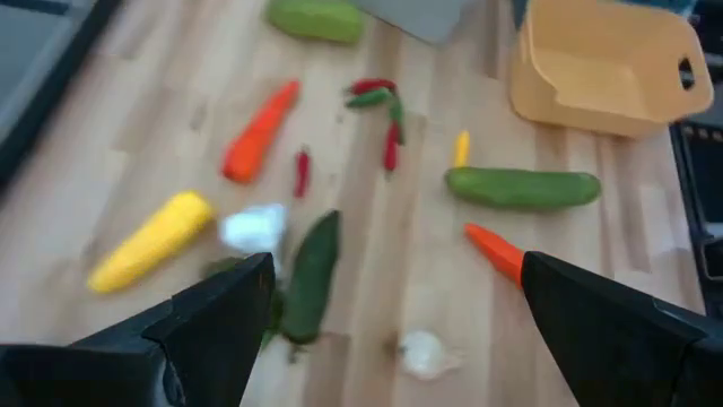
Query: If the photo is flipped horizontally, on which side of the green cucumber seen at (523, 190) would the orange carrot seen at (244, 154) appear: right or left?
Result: right
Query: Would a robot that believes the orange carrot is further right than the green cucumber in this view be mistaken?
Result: yes
